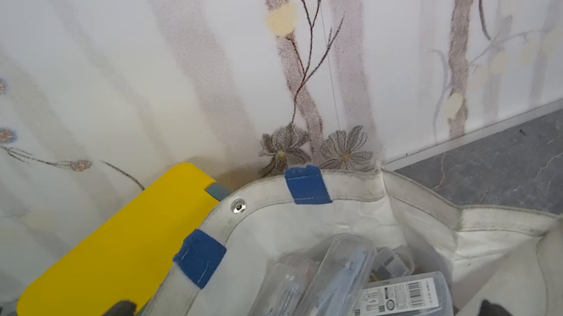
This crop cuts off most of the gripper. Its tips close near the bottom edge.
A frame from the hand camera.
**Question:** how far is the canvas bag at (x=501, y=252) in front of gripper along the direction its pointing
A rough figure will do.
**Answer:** 13 centimeters

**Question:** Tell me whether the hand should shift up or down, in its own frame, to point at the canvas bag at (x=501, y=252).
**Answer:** down

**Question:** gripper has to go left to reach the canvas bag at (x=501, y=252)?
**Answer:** no

